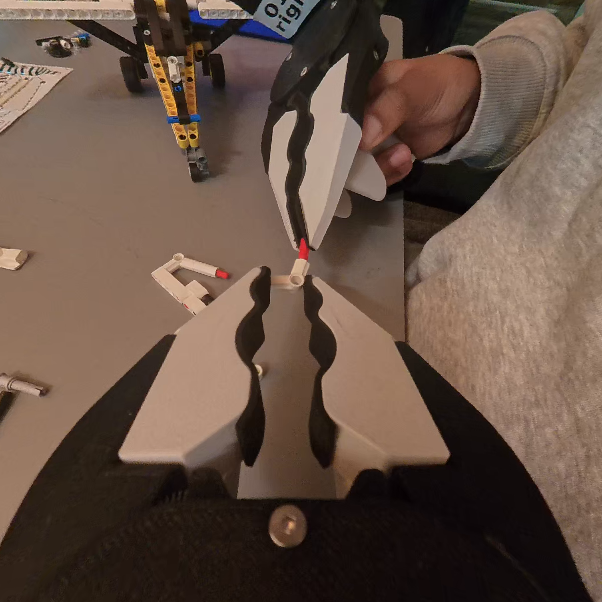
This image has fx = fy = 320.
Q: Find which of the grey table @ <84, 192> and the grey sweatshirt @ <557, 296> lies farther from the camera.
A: the grey table
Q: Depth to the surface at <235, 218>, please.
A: about 25.2cm
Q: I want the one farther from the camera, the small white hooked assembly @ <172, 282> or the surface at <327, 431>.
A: the small white hooked assembly @ <172, 282>
